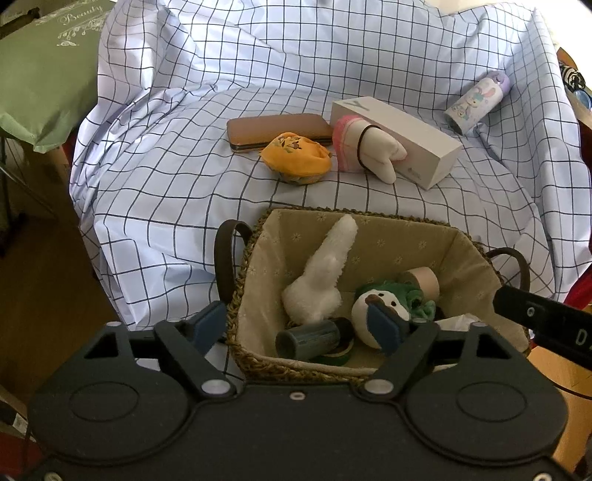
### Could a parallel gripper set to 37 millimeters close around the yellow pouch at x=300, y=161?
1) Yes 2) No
2) No

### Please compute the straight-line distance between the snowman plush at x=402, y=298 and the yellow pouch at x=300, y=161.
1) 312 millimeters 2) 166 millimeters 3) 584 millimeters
2) 166 millimeters

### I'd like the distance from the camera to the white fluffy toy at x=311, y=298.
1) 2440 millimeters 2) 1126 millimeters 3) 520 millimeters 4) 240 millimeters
4) 240 millimeters

